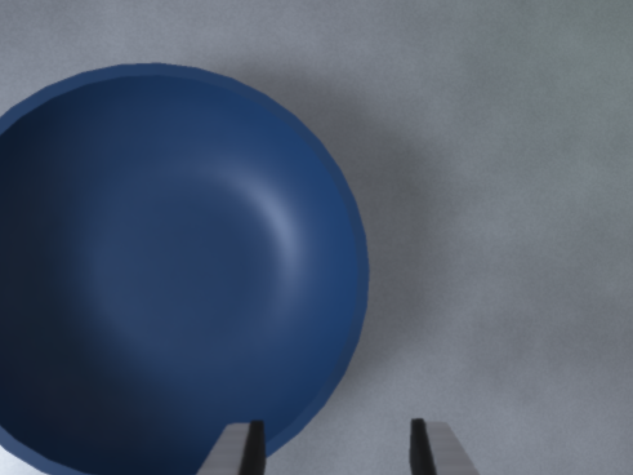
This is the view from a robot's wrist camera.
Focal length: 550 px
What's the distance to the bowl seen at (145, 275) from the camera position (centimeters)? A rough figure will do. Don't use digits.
fifteen centimetres
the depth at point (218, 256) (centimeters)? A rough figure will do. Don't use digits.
fifteen centimetres
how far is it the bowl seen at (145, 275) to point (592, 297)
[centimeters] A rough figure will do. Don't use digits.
thirteen centimetres
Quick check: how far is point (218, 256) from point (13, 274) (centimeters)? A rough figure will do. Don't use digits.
five centimetres
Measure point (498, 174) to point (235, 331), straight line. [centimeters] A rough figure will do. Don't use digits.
nine centimetres
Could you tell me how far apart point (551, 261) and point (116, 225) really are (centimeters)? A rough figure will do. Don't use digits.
thirteen centimetres
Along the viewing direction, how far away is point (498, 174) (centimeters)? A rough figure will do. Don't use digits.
seventeen centimetres
